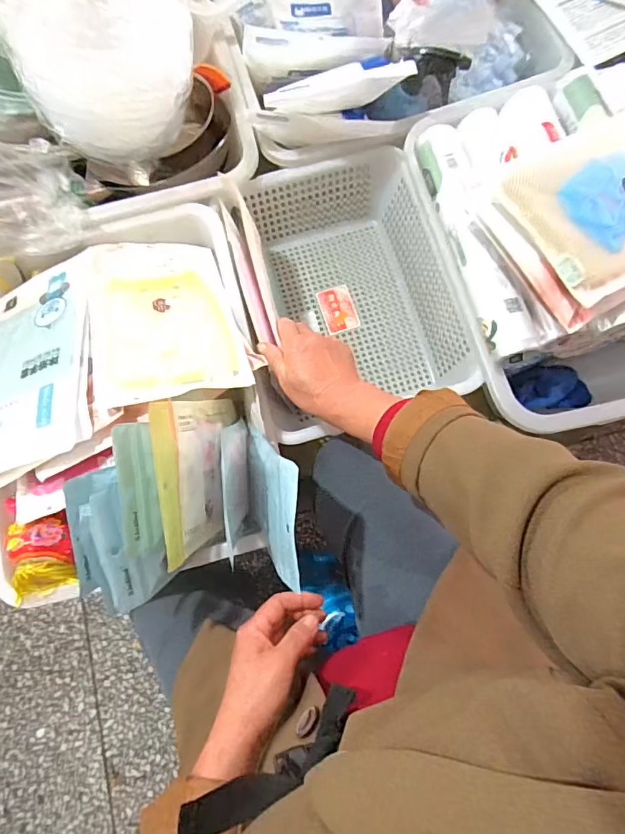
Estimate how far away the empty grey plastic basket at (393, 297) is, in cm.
66.1
